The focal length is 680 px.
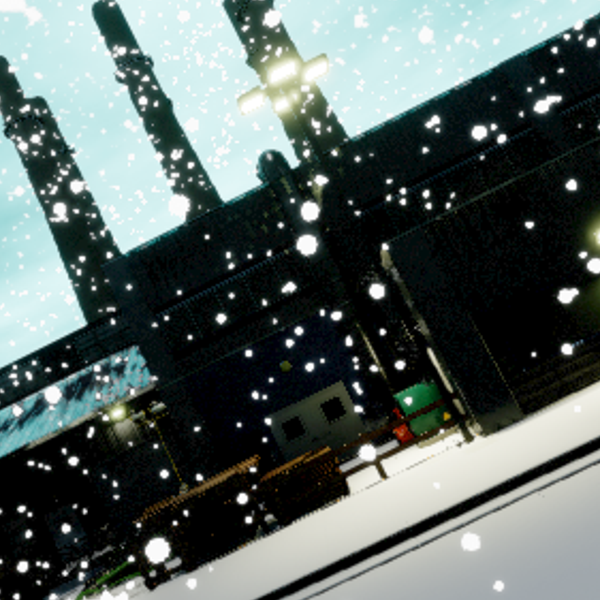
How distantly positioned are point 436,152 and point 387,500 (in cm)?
1481

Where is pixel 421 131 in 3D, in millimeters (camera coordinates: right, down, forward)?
(4238, -6048, 25247)

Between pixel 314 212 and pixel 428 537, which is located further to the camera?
pixel 428 537

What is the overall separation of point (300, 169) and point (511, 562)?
1826 cm

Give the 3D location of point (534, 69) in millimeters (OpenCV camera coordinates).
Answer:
(8234, -8213, 25474)

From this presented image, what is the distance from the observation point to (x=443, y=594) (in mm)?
8675

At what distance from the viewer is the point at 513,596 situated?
7.72 meters

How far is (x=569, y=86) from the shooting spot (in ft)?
83.3

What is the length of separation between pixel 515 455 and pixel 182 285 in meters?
14.8

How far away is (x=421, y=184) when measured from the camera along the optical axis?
2508 cm

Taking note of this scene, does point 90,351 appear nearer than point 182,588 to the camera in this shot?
No

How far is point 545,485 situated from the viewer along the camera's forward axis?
11.1 meters

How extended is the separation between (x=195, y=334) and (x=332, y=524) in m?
11.7

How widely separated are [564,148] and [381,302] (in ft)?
28.8

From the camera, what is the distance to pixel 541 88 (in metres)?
25.2

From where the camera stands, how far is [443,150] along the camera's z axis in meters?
25.2

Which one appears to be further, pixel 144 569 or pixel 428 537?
pixel 144 569

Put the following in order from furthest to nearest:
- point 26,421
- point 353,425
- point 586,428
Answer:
point 26,421
point 353,425
point 586,428

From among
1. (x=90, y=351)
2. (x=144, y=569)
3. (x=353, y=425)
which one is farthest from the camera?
(x=90, y=351)

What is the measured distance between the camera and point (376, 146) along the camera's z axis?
25.2 metres

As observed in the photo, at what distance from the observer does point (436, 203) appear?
82.2 feet

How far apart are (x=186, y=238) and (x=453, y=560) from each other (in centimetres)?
1749

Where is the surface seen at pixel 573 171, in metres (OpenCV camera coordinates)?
(6.32, -2.99, 16.80)
